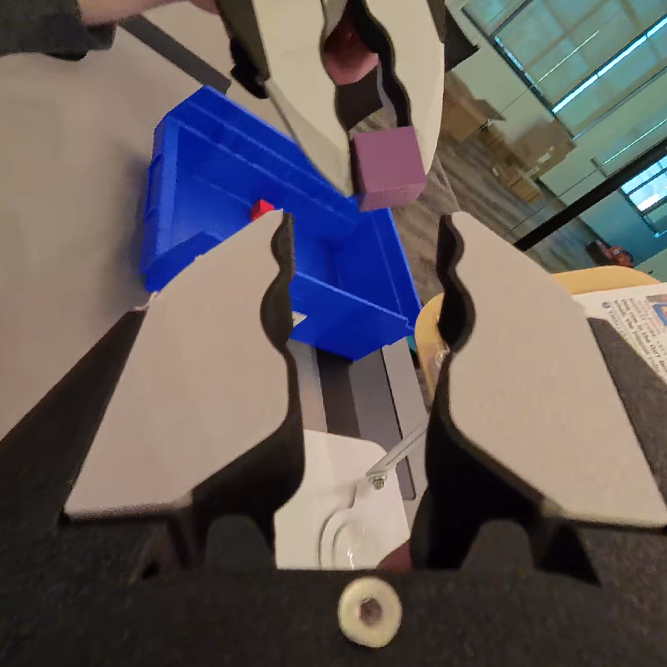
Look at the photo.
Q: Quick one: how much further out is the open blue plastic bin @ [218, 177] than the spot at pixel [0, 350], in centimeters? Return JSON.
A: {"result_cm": 23.2}
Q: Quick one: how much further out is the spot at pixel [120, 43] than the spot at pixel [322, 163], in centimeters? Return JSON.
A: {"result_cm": 41.7}
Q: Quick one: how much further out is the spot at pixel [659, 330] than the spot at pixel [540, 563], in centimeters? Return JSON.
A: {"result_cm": 34.3}
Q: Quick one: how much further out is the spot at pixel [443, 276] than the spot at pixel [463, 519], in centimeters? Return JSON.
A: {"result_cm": 3.5}
